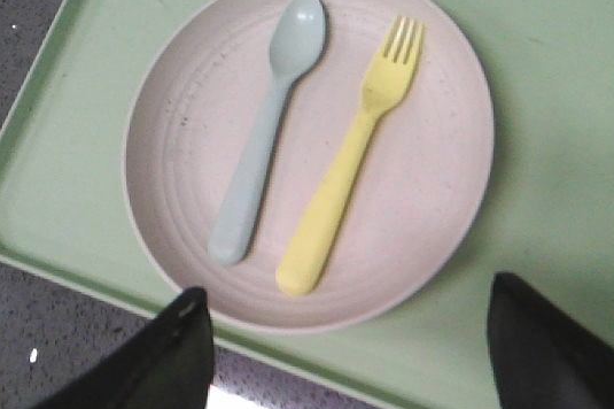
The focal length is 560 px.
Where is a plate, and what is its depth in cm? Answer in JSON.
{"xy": [420, 187], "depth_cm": 29.9}
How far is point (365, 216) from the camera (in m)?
0.302
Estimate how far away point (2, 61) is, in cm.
39.1
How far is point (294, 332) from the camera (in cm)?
25.9
